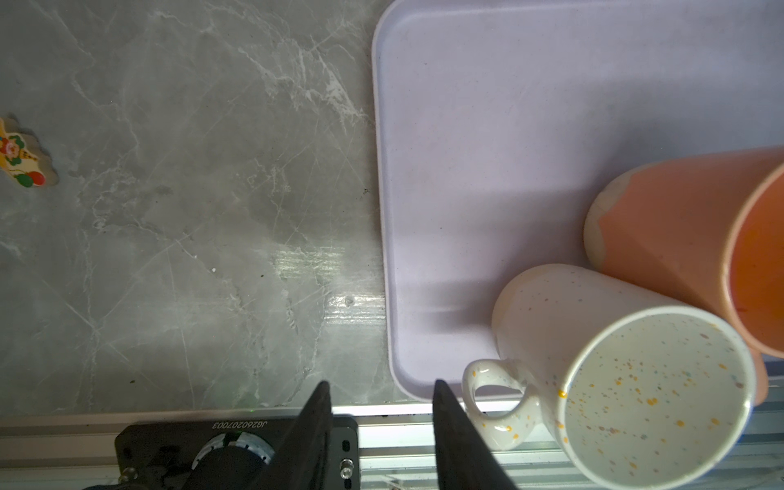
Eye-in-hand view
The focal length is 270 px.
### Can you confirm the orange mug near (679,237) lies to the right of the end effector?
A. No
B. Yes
B

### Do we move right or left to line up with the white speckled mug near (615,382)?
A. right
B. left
A

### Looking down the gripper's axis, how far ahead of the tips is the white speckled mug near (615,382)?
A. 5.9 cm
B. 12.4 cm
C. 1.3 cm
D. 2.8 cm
A

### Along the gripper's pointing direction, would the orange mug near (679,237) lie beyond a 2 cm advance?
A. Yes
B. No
A

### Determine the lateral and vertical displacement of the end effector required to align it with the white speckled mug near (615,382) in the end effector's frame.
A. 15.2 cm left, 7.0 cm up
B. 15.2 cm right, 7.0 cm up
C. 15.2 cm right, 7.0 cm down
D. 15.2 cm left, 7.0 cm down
C

